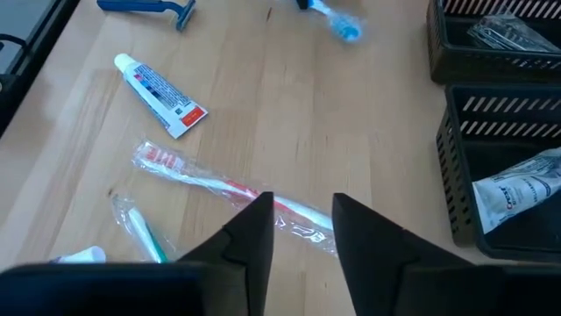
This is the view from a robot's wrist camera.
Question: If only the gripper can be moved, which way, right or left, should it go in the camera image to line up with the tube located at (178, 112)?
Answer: left

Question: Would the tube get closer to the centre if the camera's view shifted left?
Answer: yes

